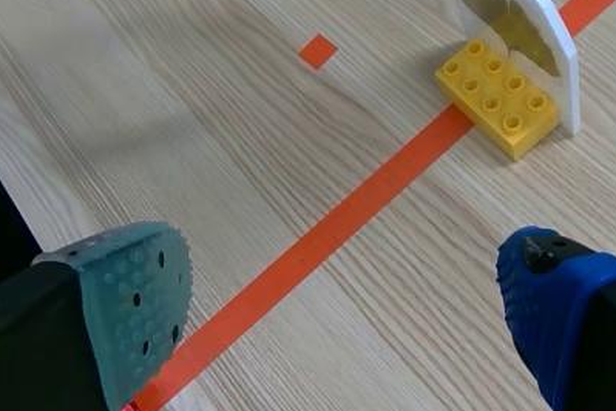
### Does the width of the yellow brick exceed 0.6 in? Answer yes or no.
Yes.

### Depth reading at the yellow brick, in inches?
I'd estimate 12.3 in.

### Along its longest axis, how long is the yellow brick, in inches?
About 2.6 in, I think.

